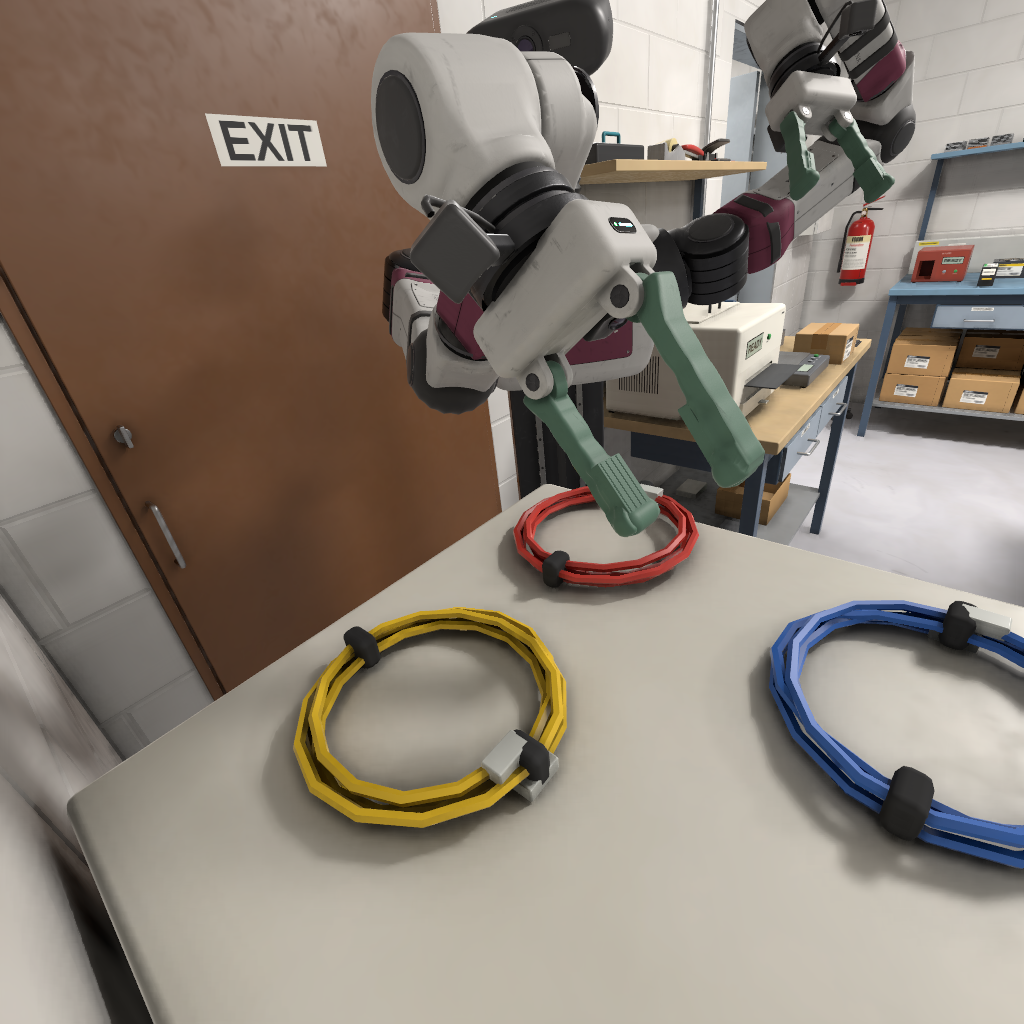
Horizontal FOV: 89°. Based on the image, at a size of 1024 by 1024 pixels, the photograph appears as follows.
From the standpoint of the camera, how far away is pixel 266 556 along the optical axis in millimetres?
1073

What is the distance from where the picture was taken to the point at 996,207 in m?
3.03

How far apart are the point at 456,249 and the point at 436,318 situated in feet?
0.85

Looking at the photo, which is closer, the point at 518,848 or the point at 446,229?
the point at 446,229

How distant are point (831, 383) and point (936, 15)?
2.99 metres

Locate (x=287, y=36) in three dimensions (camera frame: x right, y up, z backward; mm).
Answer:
(-382, 808, -875)

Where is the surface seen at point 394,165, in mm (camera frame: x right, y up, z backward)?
(-59, 173, -257)

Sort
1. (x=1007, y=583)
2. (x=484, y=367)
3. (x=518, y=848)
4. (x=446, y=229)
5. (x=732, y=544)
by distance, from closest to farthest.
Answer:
(x=446, y=229) → (x=518, y=848) → (x=732, y=544) → (x=484, y=367) → (x=1007, y=583)

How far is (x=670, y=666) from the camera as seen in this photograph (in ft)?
0.89

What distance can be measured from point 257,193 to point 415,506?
28.94 inches

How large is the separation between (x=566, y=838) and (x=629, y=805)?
0.03 meters

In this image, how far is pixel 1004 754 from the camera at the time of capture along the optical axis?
212 mm

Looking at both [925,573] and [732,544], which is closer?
[732,544]

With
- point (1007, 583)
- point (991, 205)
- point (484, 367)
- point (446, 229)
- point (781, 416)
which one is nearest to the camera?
point (446, 229)

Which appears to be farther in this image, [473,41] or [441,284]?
[473,41]

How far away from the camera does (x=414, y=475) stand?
132.9cm

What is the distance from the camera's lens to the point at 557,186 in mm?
230

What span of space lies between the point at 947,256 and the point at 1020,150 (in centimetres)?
71.4

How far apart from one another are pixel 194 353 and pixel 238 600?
483 mm

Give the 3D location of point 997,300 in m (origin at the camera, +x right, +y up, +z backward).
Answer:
(2.549, 1.111, -2.702)

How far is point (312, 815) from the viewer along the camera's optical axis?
21.9cm

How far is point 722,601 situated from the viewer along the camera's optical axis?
0.31 meters

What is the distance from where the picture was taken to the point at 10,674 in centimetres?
42.1
